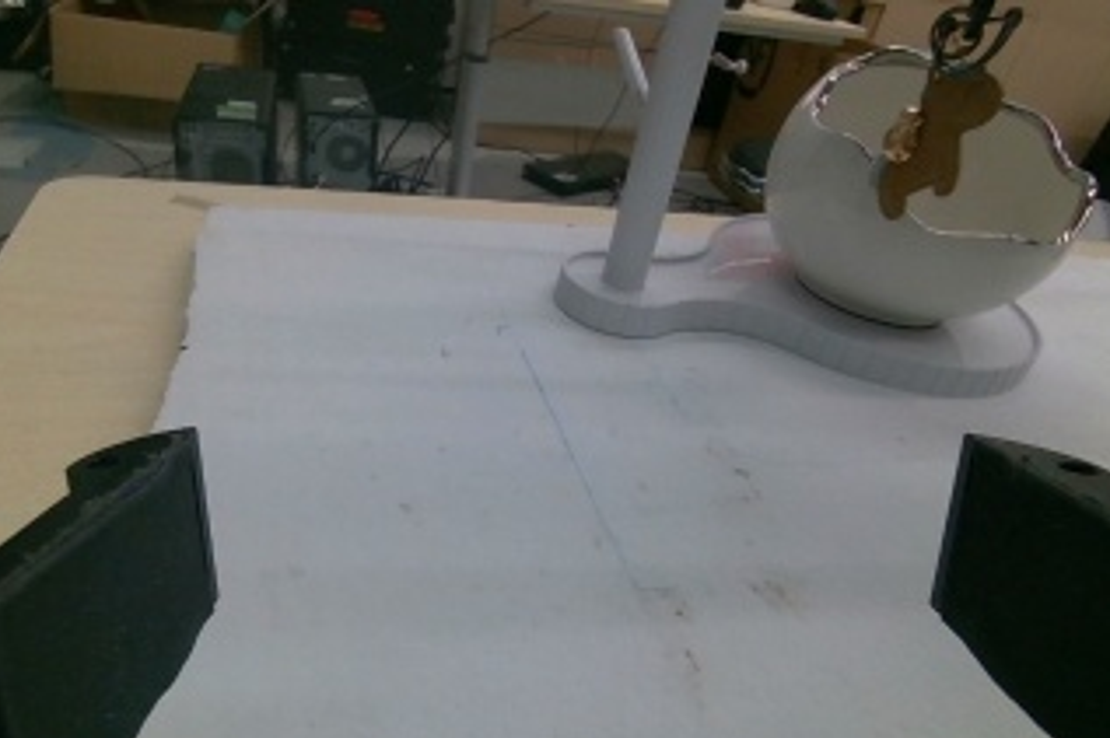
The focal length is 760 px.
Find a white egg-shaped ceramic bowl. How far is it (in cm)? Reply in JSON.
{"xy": [915, 271], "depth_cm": 31.8}
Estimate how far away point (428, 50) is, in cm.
254.4
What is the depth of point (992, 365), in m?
0.343
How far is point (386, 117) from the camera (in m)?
2.655
